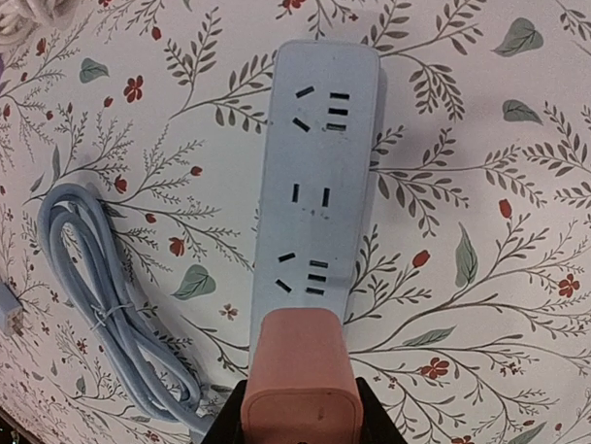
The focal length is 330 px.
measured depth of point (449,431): 172 millimeters
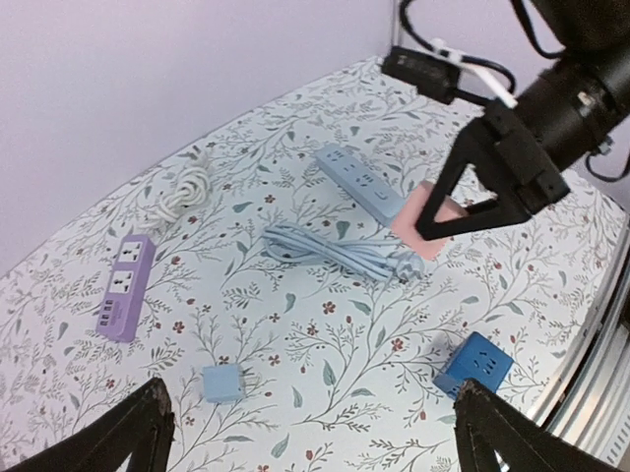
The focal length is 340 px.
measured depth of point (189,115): 581 millimeters
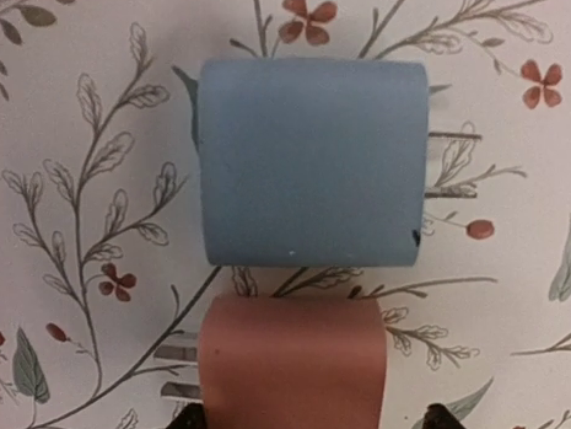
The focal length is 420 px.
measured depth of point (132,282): 113 millimeters
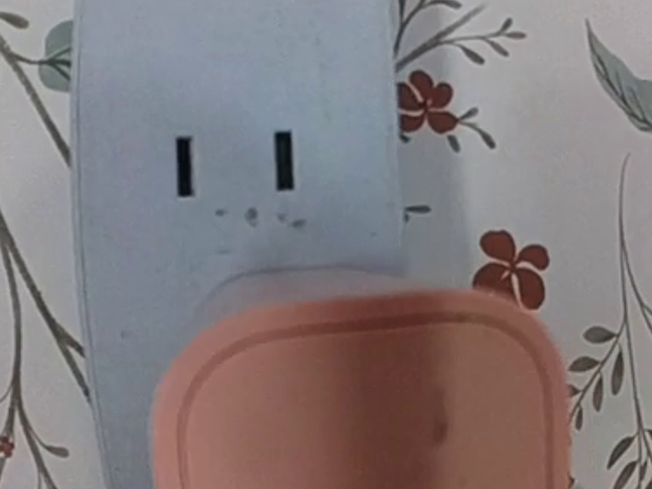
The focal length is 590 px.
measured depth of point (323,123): 76 millimeters
